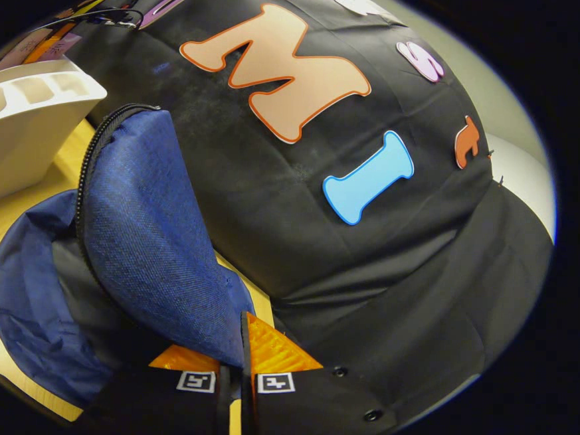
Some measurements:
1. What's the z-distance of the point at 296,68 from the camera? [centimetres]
38.0 cm
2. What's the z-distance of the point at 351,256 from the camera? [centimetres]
66.1 cm
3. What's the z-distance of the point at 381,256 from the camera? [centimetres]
69.4 cm
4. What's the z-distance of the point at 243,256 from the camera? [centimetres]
59.6 cm
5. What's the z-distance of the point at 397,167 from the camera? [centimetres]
56.8 cm
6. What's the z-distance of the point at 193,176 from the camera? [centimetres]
47.8 cm
